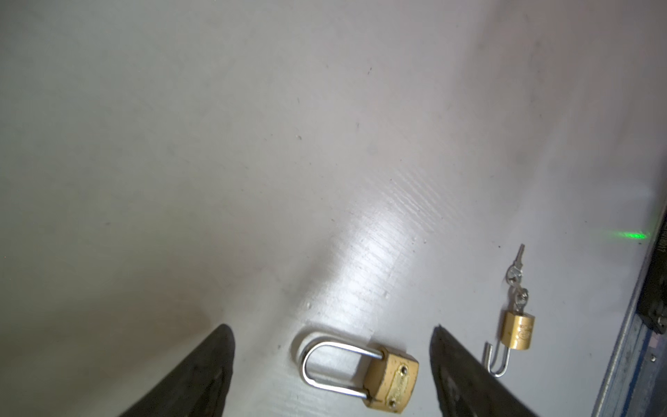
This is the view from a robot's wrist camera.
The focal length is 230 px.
Operator: In terms of distance to the camera, which is greater: the brass long-shackle padlock near column 392, row 379 or the white table near column 181, row 144? Answer in a sentence.
Robot: It's the brass long-shackle padlock.
Operator: What's the distance between the surface at column 523, row 282 and the white table near column 181, row 144? Tell me briefly.
Robot: approx 25.2 cm
Operator: Please compare the surface at column 350, row 248 and the surface at column 533, row 400 and say which is nearer to the camera. Answer in a sentence.
Robot: The surface at column 350, row 248 is in front.
